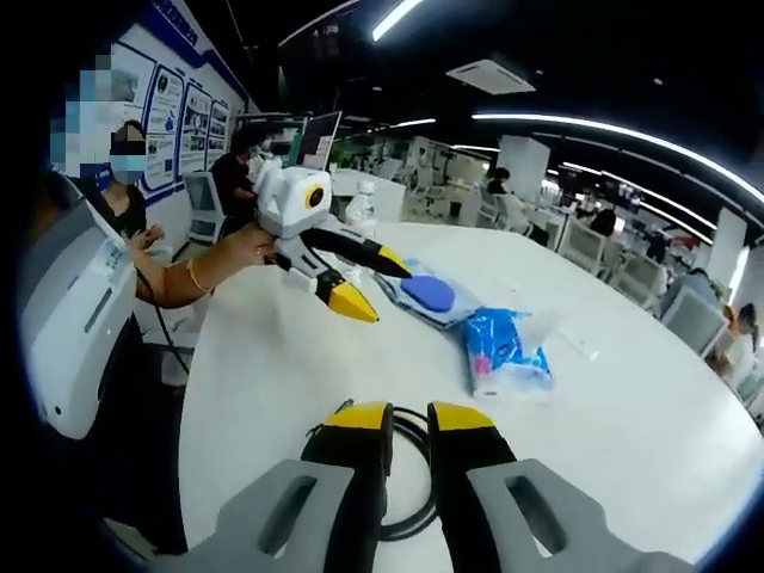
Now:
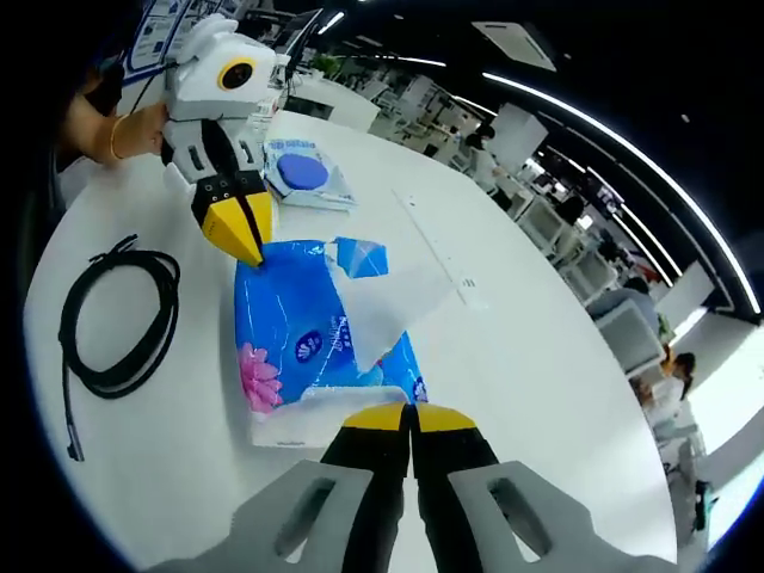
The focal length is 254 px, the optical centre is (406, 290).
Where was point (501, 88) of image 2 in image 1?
[494, 124]
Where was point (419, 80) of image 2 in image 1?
[416, 142]
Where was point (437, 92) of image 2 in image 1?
[436, 147]
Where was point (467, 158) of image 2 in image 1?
[493, 205]
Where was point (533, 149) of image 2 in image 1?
[543, 171]
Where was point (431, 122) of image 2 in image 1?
[443, 179]
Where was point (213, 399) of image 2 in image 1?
hidden
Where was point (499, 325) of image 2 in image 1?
[610, 365]
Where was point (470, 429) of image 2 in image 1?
on the gripper
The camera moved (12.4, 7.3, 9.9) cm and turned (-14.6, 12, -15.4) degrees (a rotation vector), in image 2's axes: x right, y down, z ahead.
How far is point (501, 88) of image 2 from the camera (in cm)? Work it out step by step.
Same point in image 1: (494, 124)
Lens distortion: too large to triangulate
Estimated depth ≈ 391.4 cm
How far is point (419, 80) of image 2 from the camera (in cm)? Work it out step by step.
Same point in image 1: (416, 142)
Lens distortion: too large to triangulate
Estimated depth ≈ 390.3 cm
